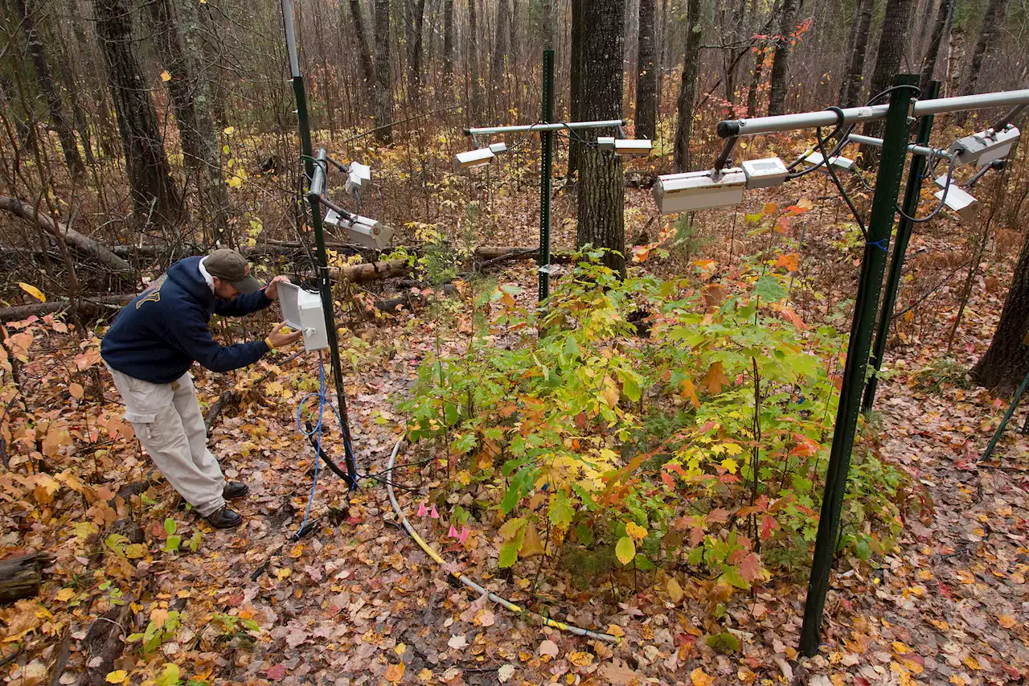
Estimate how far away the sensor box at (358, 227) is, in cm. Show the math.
Edge pixels: (324, 219), (390, 240)
True size ≈ 37.0 cm
Size in the image = sqrt((390 - 324)^2 + (240 - 219)^2) = 69 px
Focal length ≈ 560 px
Depth = focal length * true size / size in the image = 560 * 37.0 / 69 = 300.3 cm
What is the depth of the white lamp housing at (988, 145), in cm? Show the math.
Edge pixels: (950, 153), (1019, 132)
True size ≈ 29.3 cm
Size in the image = sqrt((1019 - 950)^2 + (153 - 132)^2) = 72 px
Depth = focal length * true size / size in the image = 560 * 29.3 / 72 = 227.9 cm
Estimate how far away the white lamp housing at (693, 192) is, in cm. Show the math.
Edge pixels: (652, 195), (746, 184)
True size ≈ 36.3 cm
Size in the image = sqrt((746 - 652)^2 + (195 - 184)^2) = 95 px
Depth = focal length * true size / size in the image = 560 * 36.3 / 95 = 214.0 cm
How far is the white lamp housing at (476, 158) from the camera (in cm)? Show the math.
Edge pixels: (454, 161), (494, 153)
True size ≈ 27.1 cm
Size in the image = sqrt((494 - 454)^2 + (161 - 153)^2) = 41 px
Depth = focal length * true size / size in the image = 560 * 27.1 / 41 = 370.1 cm
